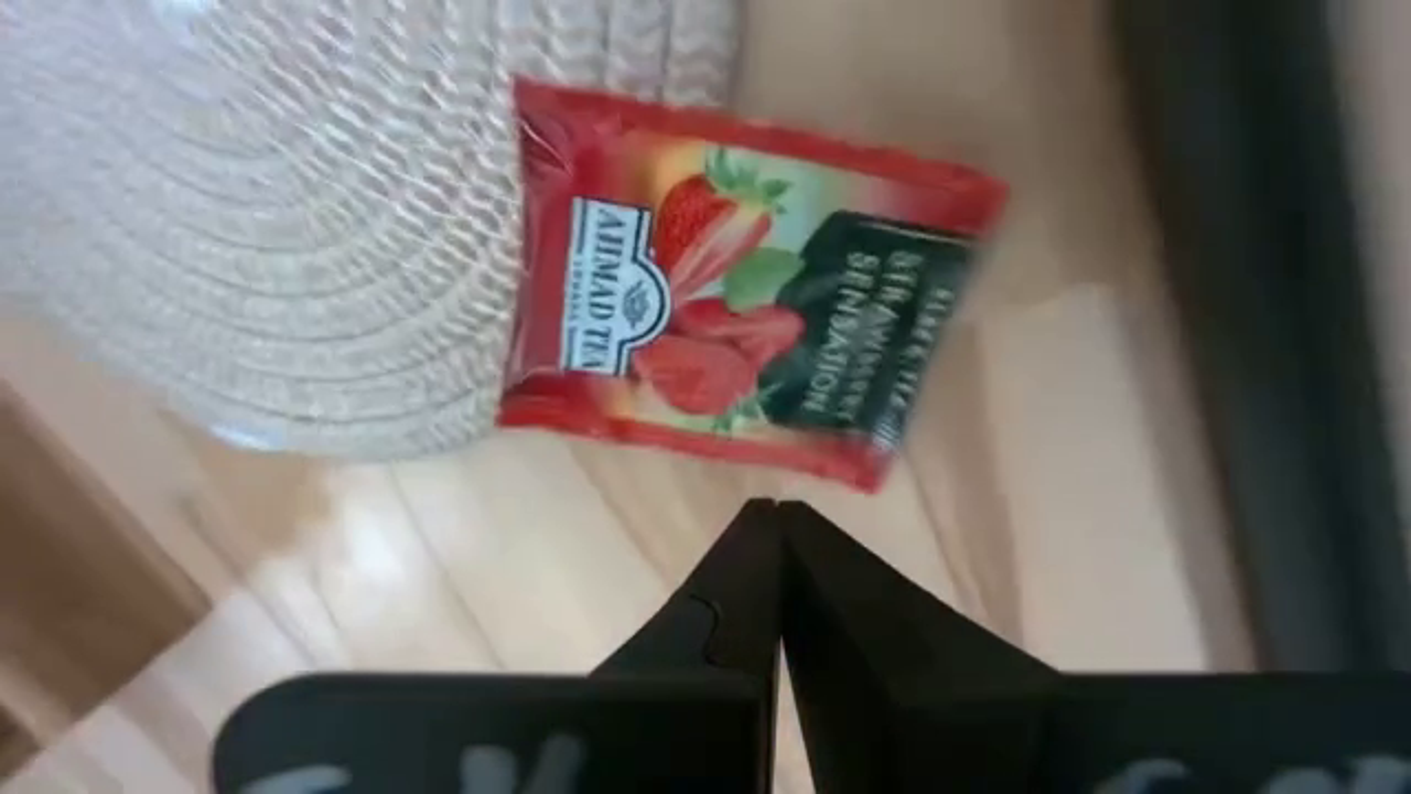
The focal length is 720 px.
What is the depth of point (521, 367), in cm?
13.3
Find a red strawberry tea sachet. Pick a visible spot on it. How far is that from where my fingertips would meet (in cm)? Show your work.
Where the fingertips would meet: pixel (778, 524), depth ≈ 10.9 cm
Red strawberry tea sachet: pixel (752, 252), depth ≈ 11.3 cm
Ahead = object depth − fingertip depth = 11.3 − 10.9 = 0.4 cm
Right of the fingertips ≈ -0.4 cm
Down from the fingertips ≈ -4.2 cm
Distance = √(ahead² + right² + down²) = √(0.4² + (-0.4)² + (-4.2)²) = 4.2 cm
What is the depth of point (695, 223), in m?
0.112
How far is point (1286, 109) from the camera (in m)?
0.088
